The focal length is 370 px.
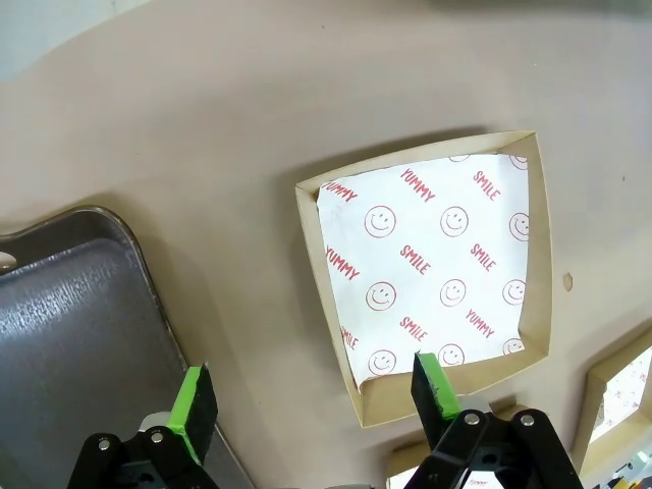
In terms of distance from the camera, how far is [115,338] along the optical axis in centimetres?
19.8

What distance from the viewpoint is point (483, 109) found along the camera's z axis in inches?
7.79

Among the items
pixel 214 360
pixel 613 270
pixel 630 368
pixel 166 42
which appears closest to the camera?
pixel 166 42

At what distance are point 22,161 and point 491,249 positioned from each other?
0.296m

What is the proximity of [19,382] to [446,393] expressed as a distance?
28.6 centimetres

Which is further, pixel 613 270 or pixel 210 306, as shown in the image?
pixel 613 270

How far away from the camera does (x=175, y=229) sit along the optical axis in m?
0.195

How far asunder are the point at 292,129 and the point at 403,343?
0.470 ft

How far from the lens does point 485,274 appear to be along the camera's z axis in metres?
0.212

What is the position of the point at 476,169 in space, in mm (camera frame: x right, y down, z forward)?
(89, -47, 194)

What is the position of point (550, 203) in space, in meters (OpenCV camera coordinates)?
(0.159, -0.034, 0.218)

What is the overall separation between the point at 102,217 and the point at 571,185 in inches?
11.58

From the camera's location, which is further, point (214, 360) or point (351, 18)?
point (214, 360)

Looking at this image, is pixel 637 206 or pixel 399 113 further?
pixel 637 206

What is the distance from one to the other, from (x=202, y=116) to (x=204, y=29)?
5.1 centimetres

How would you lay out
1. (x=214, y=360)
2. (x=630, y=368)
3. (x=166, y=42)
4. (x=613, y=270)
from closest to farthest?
1. (x=166, y=42)
2. (x=214, y=360)
3. (x=613, y=270)
4. (x=630, y=368)

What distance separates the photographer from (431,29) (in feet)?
0.600

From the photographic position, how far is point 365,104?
190 millimetres

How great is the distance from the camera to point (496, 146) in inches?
7.35

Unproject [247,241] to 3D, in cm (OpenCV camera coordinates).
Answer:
(-4.0, -0.6, 20.1)

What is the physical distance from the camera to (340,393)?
0.231 m

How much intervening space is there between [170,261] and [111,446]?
132 mm

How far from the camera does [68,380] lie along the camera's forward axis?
7.95 inches
